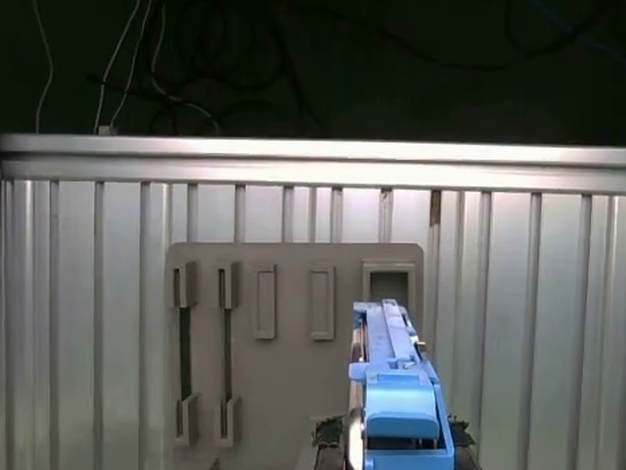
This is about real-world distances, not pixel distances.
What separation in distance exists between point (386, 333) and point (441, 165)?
0.256 metres

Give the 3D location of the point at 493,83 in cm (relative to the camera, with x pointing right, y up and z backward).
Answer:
(41.9, 35.1, -120.6)

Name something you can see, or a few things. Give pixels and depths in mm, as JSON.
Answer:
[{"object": "grey holder plate", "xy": [293, 357], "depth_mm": 430}, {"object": "ribbed metal table", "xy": [595, 343], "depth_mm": 407}, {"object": "disk", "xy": [400, 429], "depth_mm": 121}]

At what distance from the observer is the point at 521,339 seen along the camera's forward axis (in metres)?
0.415

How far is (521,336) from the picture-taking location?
41.5 centimetres

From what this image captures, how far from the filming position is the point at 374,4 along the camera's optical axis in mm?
1235

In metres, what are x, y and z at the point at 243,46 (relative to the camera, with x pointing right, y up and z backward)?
(-0.164, 0.453, -1.293)

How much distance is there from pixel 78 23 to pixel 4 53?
0.211 metres

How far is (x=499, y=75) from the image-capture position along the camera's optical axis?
1202 mm

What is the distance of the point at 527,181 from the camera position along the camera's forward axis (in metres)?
0.411

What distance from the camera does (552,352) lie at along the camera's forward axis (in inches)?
16.23

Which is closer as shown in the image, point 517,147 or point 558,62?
point 517,147

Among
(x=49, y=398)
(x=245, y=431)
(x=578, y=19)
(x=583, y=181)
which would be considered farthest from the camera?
(x=578, y=19)

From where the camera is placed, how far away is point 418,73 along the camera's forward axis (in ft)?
4.034

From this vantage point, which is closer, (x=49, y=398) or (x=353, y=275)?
(x=353, y=275)

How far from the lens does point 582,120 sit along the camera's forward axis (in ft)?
3.872

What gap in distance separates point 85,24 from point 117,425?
1200mm

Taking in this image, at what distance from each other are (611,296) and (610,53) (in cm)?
99.3
